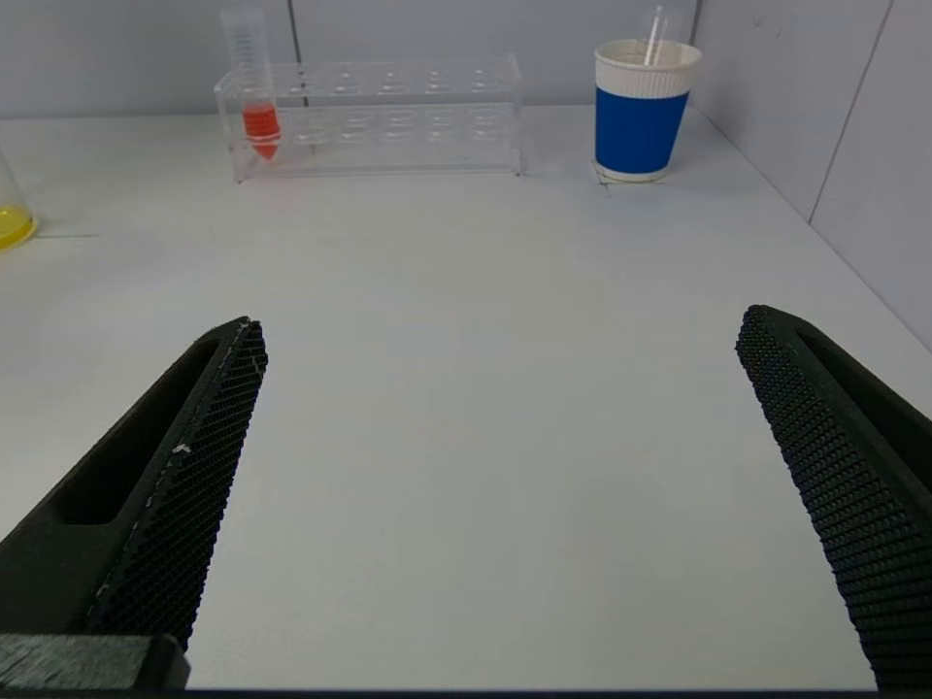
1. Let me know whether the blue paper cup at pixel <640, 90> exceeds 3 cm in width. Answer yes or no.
Yes.
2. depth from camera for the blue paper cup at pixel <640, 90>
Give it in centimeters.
It's roughly 45.0 cm from the lens.
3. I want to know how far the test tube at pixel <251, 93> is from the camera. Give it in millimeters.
That's 497 mm.
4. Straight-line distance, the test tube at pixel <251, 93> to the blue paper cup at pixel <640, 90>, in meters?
Best guess: 0.297 m.
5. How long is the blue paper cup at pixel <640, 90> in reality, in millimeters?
Maybe 98 mm.
